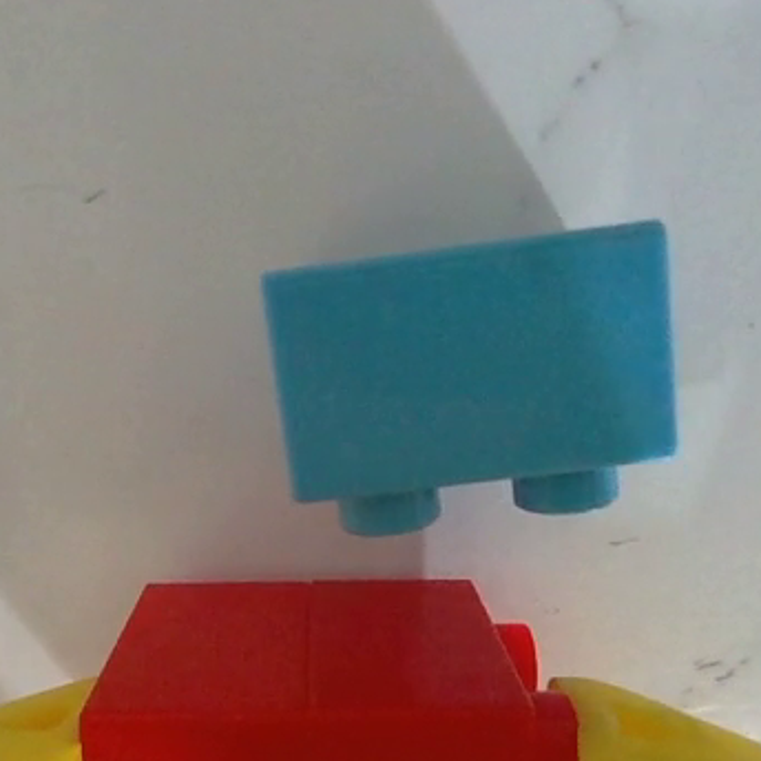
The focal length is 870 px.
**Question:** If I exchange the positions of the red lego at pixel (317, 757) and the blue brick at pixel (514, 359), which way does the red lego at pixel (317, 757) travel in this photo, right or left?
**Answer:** right

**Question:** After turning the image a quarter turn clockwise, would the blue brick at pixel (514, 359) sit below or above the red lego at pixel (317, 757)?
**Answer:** below

